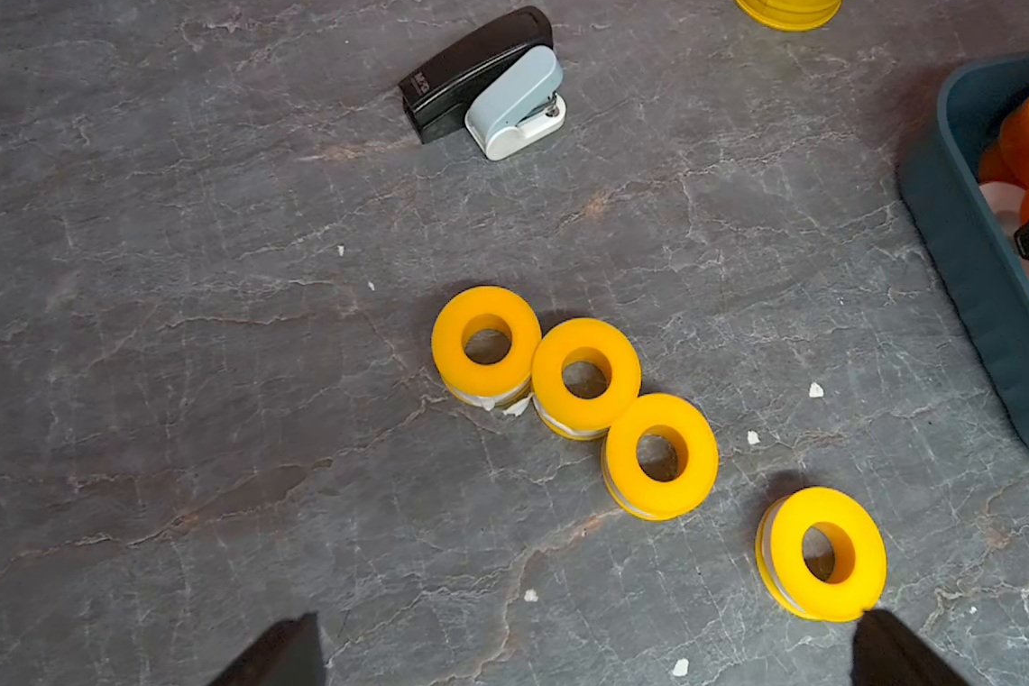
The real-world width of the yellow roll near (657, 415) is close to 6.1 centimetres.
